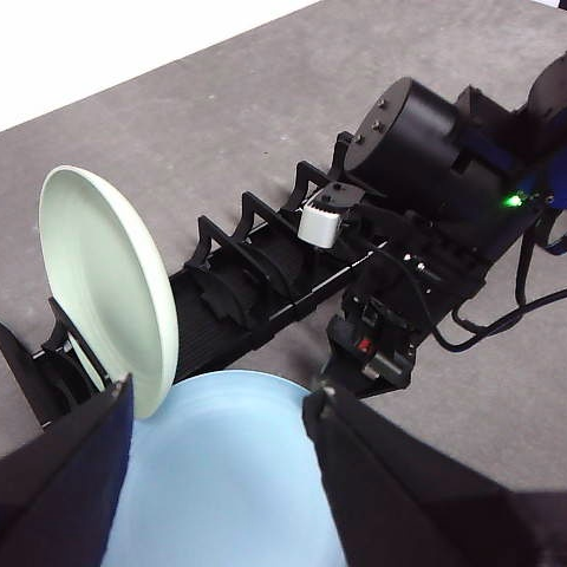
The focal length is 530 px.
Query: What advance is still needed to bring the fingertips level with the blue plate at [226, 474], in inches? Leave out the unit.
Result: 9.4
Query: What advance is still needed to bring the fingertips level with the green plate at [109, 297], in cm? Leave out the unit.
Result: 31.7
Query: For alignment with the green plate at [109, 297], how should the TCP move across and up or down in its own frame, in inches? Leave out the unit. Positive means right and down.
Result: [-3.8, 3.9]
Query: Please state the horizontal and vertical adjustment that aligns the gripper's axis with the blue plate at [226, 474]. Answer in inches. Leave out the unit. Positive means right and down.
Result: [0.1, 8.5]
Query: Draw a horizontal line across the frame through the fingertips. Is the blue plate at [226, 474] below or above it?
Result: below
